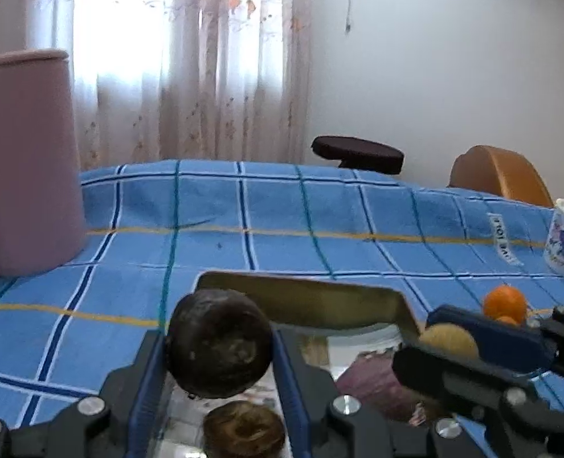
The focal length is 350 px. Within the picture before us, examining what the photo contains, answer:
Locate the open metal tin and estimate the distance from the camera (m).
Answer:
[303,297], 0.246 m

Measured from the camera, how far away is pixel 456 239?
1.464 ft

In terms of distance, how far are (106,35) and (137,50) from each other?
0.467 ft

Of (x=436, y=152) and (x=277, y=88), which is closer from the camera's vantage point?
(x=277, y=88)

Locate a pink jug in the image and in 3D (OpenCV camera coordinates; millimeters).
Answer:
(7, 170), at (-235, -57, 232)

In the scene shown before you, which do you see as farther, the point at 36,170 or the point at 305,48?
the point at 305,48

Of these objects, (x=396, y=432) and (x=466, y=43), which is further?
(x=466, y=43)

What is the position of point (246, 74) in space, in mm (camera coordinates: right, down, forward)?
(-167, -850, 1775)

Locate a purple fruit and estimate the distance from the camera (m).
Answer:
(372,377), 0.159 m

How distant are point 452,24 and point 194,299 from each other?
273.1 cm

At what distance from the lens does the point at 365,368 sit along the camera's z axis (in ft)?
0.545

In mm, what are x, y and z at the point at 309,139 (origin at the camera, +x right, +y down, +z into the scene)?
(226, -689, 2629)

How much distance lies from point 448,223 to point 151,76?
1.146 metres

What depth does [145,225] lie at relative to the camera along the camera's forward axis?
378mm

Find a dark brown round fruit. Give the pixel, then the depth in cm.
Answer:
(220, 344), 10.7 cm

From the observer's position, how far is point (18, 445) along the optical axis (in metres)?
0.051

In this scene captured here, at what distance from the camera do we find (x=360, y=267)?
35.7cm

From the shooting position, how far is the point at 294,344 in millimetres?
108

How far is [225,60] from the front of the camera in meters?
1.530

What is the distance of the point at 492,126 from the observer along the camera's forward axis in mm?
2144

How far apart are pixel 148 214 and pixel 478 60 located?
2.585 metres
